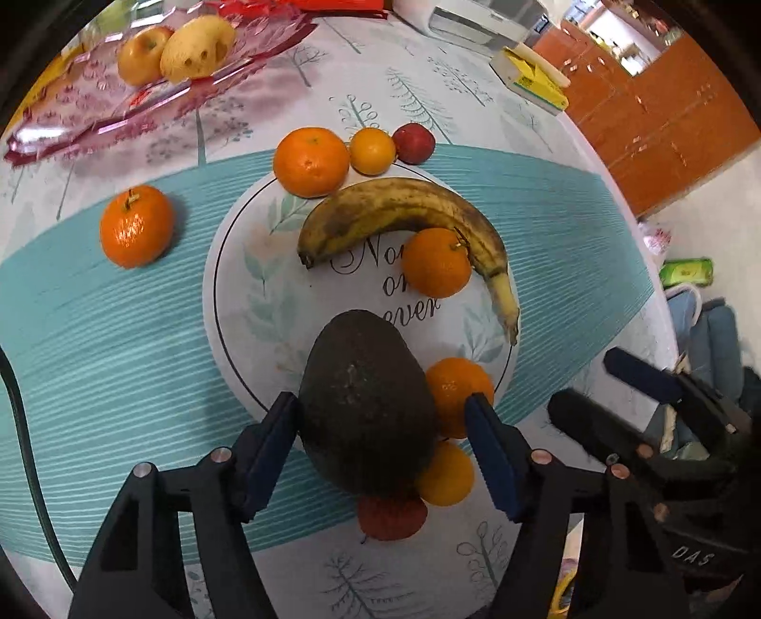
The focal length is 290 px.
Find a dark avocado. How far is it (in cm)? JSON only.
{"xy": [368, 424], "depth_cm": 9.3}
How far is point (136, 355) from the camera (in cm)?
11.2
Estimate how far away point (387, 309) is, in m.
0.164
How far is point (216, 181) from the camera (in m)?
0.149
